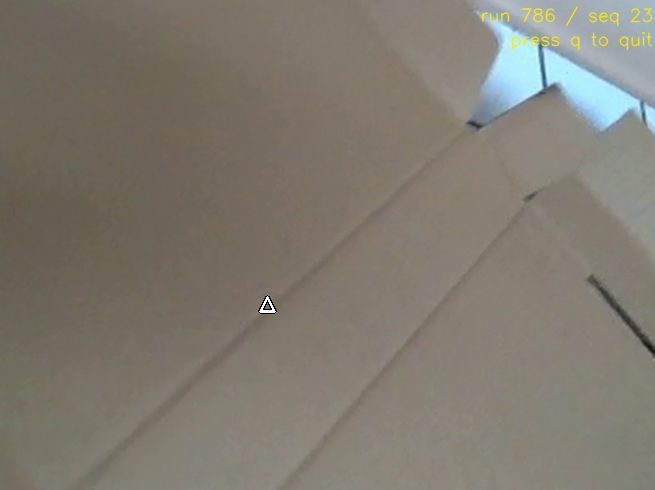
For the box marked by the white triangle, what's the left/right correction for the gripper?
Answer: Left 1.5 centimeters
